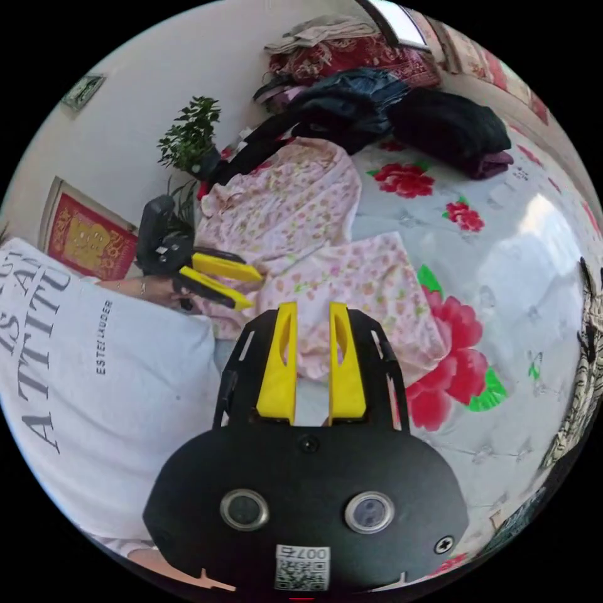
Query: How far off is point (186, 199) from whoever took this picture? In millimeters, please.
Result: Maybe 902 millimeters.
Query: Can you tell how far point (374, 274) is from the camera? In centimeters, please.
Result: 25.5 centimeters from the camera.
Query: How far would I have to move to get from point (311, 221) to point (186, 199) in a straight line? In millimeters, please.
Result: Roughly 1113 millimeters in a straight line.
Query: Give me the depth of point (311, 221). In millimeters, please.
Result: It's 340 millimeters away.
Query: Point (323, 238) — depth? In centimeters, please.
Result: Approximately 31.3 centimeters.
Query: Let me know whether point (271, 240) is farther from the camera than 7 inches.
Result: Yep.
